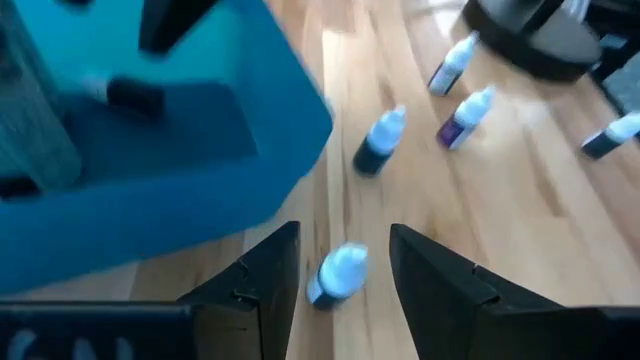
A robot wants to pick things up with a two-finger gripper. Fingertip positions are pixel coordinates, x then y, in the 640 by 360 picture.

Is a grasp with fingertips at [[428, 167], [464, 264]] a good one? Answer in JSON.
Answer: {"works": false, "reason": "misses"}

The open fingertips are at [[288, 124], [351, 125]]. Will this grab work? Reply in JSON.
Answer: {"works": false, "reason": "misses"}

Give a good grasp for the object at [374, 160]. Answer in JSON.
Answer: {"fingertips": [[346, 135], [403, 170]]}

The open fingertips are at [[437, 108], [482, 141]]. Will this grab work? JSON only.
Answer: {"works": true}

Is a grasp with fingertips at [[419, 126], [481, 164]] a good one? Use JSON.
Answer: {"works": false, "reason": "misses"}

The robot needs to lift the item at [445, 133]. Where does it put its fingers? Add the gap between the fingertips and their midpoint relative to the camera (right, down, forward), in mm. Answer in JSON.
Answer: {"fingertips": [[436, 117], [481, 136]], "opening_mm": 35, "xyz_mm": [95, -39, 225]}

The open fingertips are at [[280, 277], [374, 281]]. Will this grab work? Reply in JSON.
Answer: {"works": true}

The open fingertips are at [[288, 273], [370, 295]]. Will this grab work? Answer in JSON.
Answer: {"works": true}

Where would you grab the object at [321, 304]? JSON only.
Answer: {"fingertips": [[298, 252], [362, 320]]}

